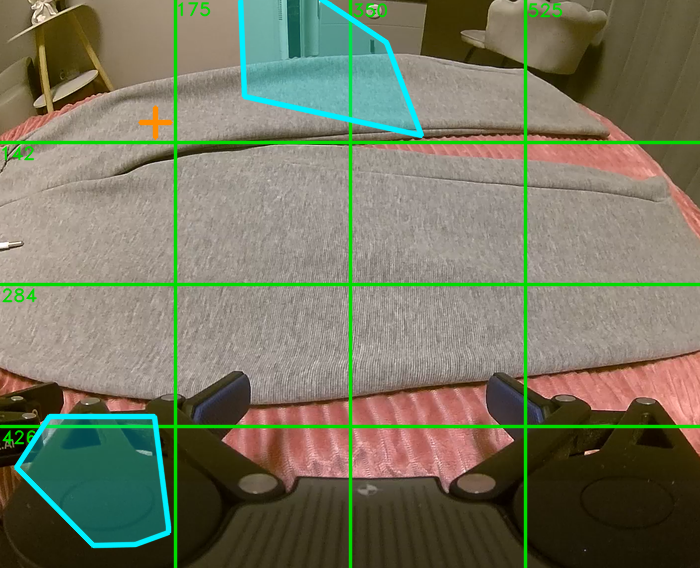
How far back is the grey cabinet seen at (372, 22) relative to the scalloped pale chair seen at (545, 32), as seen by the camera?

It's 193mm deeper.

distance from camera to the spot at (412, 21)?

About 1117mm.

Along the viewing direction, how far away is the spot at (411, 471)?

It's 132mm away.

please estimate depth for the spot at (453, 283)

192mm from the camera.

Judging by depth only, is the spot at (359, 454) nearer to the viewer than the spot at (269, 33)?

Yes.

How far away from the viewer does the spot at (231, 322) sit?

176mm.

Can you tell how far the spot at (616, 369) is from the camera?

Looks like 168mm.

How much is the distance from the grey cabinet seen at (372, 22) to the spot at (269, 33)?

Roughly 606mm.

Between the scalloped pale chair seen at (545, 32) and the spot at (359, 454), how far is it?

1393mm

